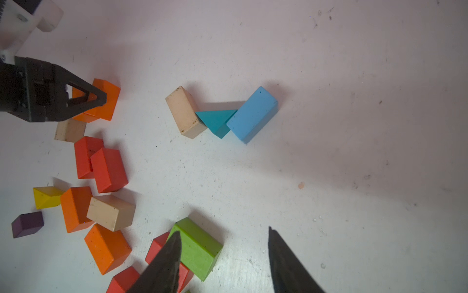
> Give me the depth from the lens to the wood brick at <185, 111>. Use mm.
~216 mm
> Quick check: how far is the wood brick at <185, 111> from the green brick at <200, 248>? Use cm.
~15.5 cm
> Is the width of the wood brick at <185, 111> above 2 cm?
yes
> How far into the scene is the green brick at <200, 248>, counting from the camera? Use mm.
~185 mm
